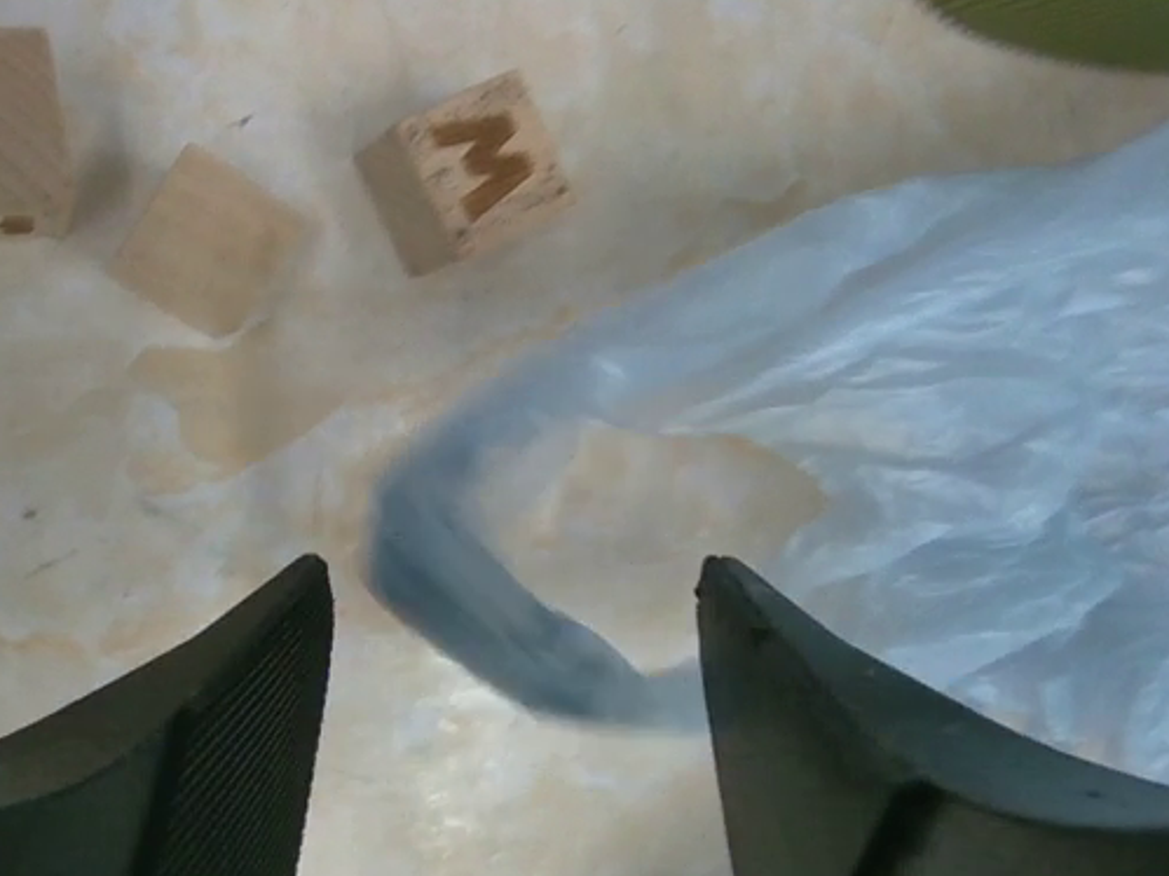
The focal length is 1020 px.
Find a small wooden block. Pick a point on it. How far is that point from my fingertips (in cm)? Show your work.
Where the fingertips would meet: at (515, 584), depth: about 14.9 cm
Small wooden block: at (467, 183), depth: about 20.0 cm
Ahead = object depth - fingertip depth = 20.0 - 14.9 = 5.1 cm
Right of the fingertips: about -1.0 cm
Down from the fingertips: about -7.2 cm
Straight-line distance = sqrt(ahead^2 + right^2 + down^2) = sqrt(5.1^2 + (-1.0)^2 + (-7.2)^2) = 8.9 cm
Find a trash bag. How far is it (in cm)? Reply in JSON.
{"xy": [1027, 347], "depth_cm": 25.1}
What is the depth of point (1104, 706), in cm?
27.2
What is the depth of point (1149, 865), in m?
0.04
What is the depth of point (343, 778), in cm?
22.4
